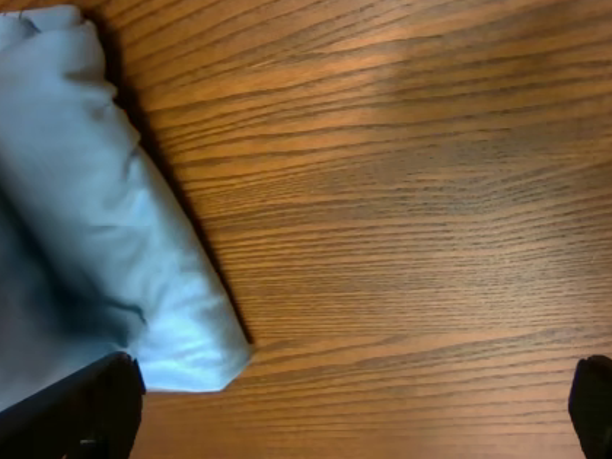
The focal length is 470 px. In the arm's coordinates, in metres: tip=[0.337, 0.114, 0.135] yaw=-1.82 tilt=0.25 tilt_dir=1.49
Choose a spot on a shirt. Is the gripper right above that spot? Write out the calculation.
Shirt: at (85, 209)
Where the gripper would land: (432, 146)
Gap right in the image ~ -0.173 m
Gap up in the image ~ -0.037 m
Image right, in the arm's axes = (cos(yaw), sin(yaw)) = (cos(-1.82), sin(-1.82)) = (-0.247, -0.969)
Image up, in the arm's axes = (-sin(yaw), cos(yaw)) = (0.969, -0.247)
Move = gap right * image right + gap up * image up = -0.173 * (-0.247, -0.969) + (-0.037) * (0.969, -0.247) = (0.007, 0.177) m
Target = tip + move = (0.337, 0.114) + (0.007, 0.177) = (0.344, 0.291) m
Distance to move = sqrt(0.007**2 + 0.177**2) = 0.177 m
Lined up (within 0.02 m)? 0.177 >= 0.02, so no
